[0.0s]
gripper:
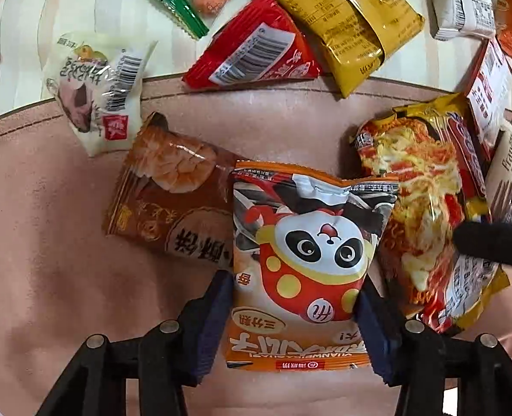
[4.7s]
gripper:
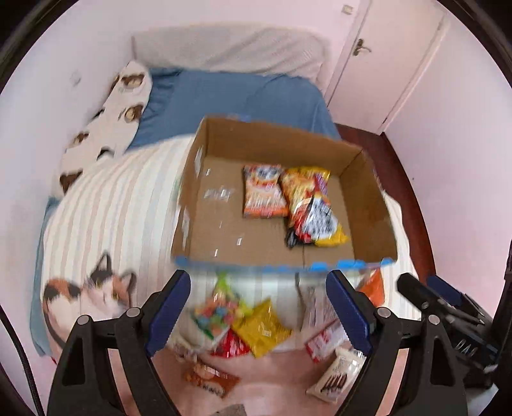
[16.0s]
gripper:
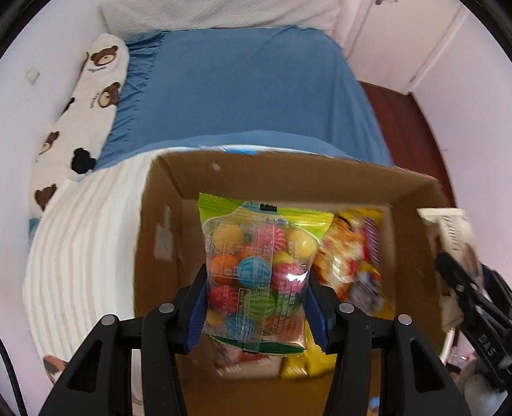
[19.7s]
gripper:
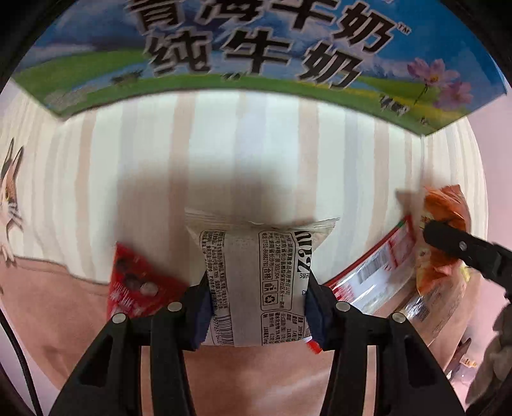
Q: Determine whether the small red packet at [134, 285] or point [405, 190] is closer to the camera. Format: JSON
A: {"value": "small red packet at [134, 285]"}
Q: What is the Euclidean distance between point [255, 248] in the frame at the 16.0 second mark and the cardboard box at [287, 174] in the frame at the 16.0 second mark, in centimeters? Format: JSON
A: {"value_cm": 11.2}
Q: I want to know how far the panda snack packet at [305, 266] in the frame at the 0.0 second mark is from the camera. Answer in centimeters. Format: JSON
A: {"value_cm": 9.6}
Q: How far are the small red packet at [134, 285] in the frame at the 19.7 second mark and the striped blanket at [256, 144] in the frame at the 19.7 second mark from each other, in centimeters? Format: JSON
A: {"value_cm": 14.2}
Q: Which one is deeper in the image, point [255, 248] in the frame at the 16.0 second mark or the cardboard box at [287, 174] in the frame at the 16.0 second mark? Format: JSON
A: {"value": "cardboard box at [287, 174] in the frame at the 16.0 second mark"}
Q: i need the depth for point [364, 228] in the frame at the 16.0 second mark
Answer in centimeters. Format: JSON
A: {"value_cm": 22.2}
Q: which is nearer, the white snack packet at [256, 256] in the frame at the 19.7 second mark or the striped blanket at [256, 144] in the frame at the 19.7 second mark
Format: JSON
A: {"value": "white snack packet"}
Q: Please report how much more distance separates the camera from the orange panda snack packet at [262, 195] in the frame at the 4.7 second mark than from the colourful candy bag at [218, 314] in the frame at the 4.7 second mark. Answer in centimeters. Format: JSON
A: {"value_cm": 6.5}
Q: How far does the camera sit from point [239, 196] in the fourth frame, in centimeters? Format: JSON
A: {"value_cm": 14.0}
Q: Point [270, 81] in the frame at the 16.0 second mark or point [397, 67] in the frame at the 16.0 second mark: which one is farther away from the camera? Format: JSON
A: {"value": "point [397, 67] in the frame at the 16.0 second mark"}
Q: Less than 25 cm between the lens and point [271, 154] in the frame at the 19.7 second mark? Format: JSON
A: {"value": true}
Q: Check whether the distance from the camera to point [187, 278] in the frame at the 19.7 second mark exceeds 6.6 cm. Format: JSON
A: {"value": true}
